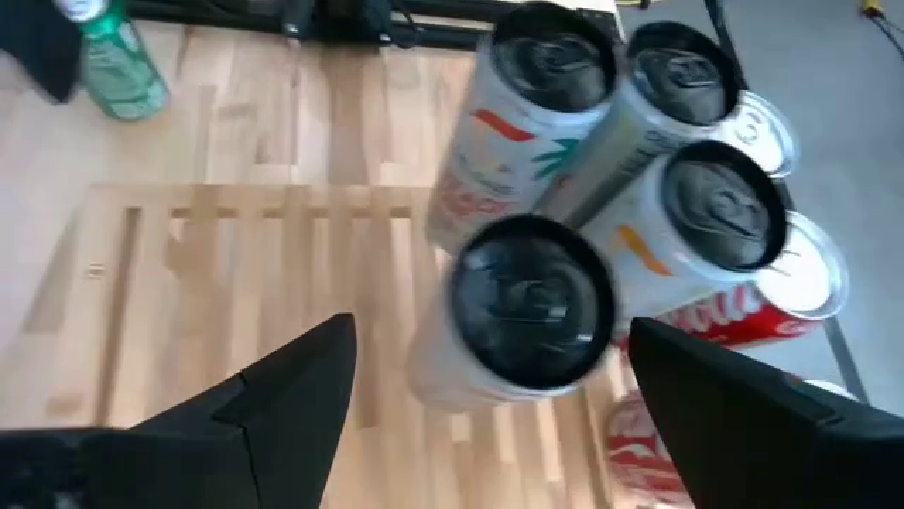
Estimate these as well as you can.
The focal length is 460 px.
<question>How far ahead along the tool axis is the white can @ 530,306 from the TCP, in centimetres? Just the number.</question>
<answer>1.6</answer>
